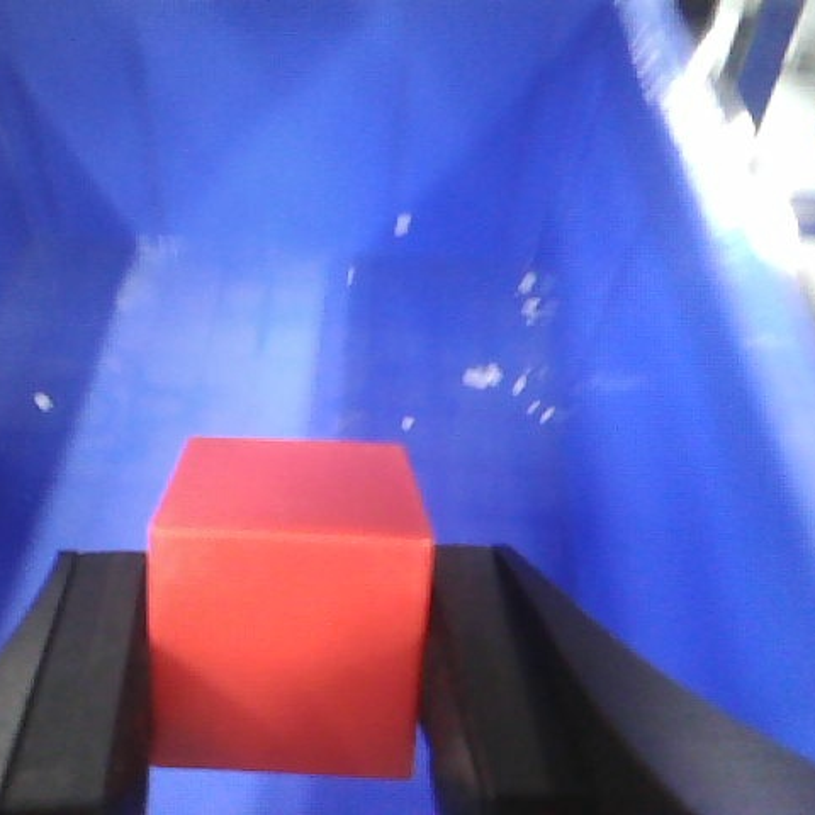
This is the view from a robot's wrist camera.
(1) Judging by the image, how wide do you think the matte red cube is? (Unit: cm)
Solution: 3.4
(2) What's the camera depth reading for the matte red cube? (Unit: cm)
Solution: 9.9
